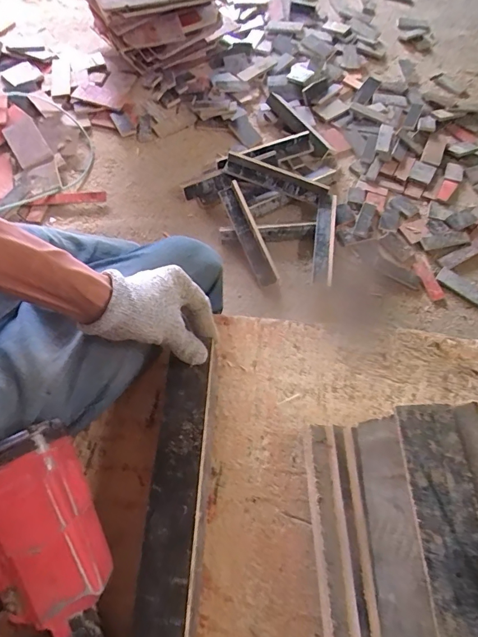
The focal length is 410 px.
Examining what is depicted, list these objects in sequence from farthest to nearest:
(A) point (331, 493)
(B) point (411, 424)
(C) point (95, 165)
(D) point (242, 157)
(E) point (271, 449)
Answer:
(C) point (95, 165), (D) point (242, 157), (E) point (271, 449), (A) point (331, 493), (B) point (411, 424)

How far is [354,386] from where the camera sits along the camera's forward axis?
0.500m

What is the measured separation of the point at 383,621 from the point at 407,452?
136 millimetres

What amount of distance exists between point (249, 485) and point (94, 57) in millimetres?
2255

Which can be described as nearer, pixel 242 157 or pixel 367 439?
pixel 367 439

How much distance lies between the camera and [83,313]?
382 millimetres

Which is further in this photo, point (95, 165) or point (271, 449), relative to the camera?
point (95, 165)

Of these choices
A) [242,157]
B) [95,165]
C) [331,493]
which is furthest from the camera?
[95,165]

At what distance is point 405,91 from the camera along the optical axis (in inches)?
72.28

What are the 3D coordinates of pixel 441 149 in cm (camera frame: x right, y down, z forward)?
(77.5, -64.4, 155.8)

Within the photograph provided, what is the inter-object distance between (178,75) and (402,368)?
1855 mm

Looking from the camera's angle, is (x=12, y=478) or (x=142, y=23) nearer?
(x=12, y=478)

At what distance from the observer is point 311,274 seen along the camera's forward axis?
54.19 inches

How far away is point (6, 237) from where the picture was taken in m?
0.340

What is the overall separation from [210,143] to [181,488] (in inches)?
63.22

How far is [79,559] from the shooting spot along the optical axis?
334 mm

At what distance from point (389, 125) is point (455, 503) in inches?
67.55

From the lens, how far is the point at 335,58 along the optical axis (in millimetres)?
1917

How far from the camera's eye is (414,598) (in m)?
0.320

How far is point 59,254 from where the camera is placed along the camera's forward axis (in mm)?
364

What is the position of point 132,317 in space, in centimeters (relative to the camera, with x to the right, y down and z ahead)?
(-10.0, -0.1, 38.0)

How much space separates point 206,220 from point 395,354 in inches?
43.49

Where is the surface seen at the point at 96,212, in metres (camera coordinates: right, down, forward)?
(-0.542, -0.405, 1.555)
